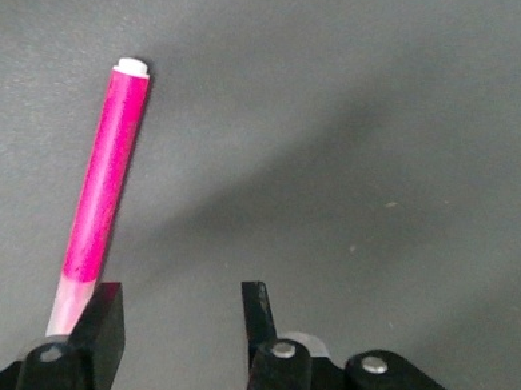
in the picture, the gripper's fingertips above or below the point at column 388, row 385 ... above
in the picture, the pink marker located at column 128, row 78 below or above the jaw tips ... above
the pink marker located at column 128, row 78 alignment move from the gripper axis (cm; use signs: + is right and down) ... -2.5, -8.2
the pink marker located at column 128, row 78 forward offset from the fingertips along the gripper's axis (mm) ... 52
